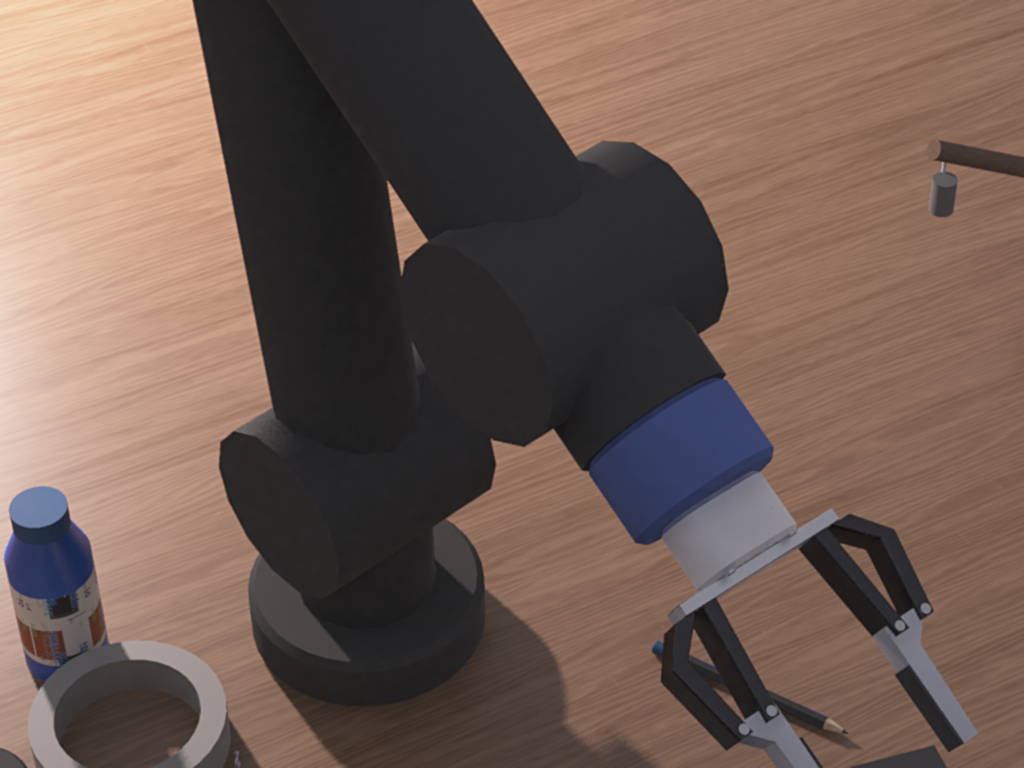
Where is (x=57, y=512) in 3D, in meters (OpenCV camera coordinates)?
(-0.232, 0.066, 1.259)

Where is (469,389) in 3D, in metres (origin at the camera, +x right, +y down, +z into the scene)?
(-0.018, 0.002, 1.069)

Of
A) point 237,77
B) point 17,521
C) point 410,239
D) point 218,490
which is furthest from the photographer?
point 410,239

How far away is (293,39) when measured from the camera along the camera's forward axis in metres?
1.056

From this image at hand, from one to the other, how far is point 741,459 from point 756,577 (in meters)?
0.359

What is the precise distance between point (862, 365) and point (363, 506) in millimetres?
410

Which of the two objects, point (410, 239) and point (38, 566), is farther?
point (410, 239)

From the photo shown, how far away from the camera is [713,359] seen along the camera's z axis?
105.5cm

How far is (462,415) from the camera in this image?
3.558 feet

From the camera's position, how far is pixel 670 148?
1666mm

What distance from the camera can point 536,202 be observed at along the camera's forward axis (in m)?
1.036

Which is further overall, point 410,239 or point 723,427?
point 410,239

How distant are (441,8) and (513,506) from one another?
44.6 centimetres

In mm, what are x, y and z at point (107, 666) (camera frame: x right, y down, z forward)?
(-213, 149, 1302)

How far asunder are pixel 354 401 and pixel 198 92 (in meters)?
0.578

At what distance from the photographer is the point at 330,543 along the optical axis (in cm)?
121.4

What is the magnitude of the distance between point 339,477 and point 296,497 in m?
0.025

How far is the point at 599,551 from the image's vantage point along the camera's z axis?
138.9 cm

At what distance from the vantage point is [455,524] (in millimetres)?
1406

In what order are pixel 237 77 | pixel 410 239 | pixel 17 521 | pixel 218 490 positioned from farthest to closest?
1. pixel 410 239
2. pixel 218 490
3. pixel 17 521
4. pixel 237 77

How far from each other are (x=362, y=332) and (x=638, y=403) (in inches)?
7.96

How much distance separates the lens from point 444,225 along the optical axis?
41.17 inches
